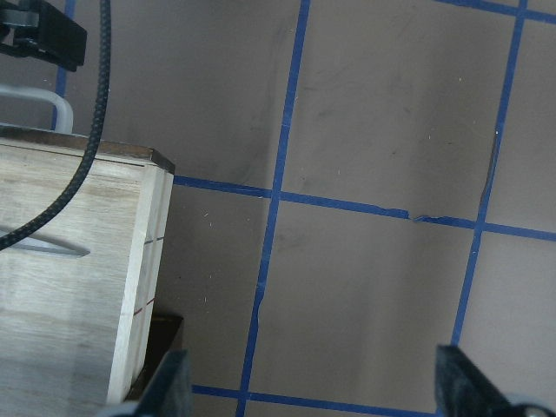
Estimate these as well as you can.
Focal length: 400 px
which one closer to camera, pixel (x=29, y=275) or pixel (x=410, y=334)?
pixel (x=29, y=275)
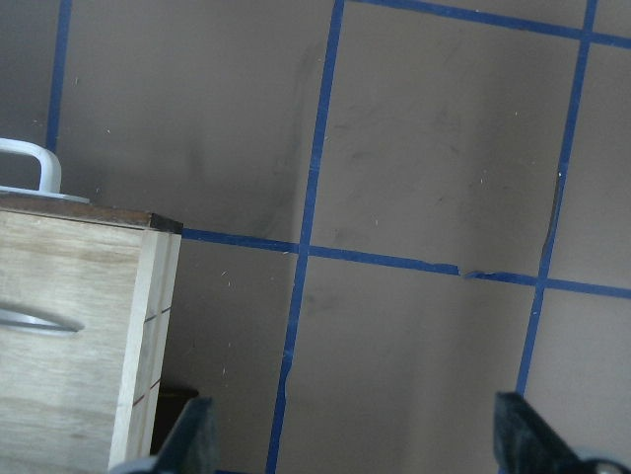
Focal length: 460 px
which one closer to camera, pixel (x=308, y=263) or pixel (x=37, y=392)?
pixel (x=37, y=392)
